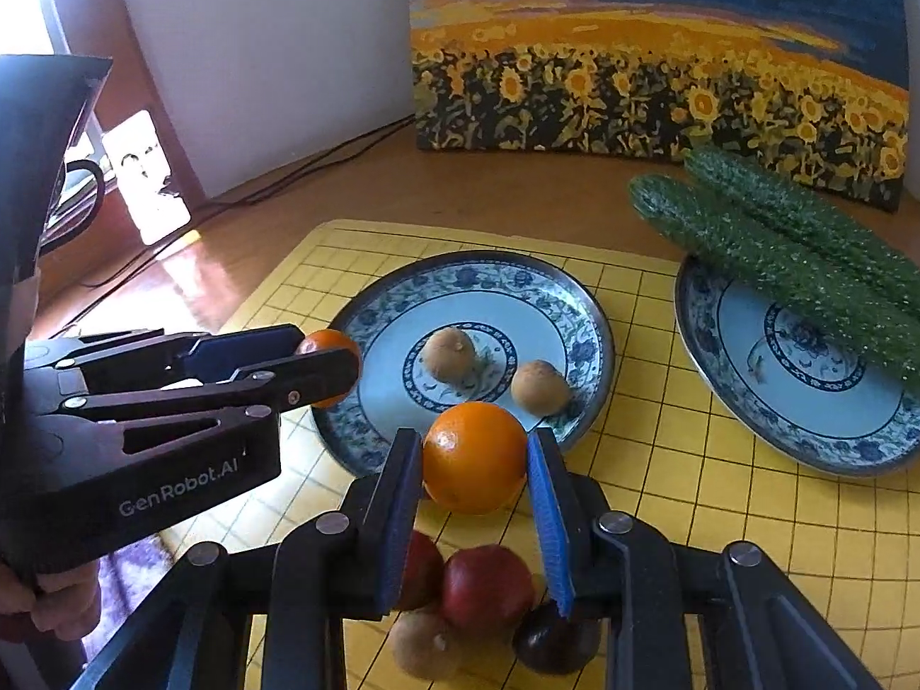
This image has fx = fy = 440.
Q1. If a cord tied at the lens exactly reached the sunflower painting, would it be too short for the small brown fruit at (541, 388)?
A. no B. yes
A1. A.

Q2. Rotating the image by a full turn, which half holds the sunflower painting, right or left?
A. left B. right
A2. B.

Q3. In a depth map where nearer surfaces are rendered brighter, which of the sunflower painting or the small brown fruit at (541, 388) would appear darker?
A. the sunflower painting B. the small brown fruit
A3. A.

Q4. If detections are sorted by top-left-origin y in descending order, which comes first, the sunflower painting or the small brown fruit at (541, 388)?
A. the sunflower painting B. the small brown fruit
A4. B.

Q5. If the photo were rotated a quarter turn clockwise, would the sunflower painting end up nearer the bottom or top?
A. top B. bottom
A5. B.

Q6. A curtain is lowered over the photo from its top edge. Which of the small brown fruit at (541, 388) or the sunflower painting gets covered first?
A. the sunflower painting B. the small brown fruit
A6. A.

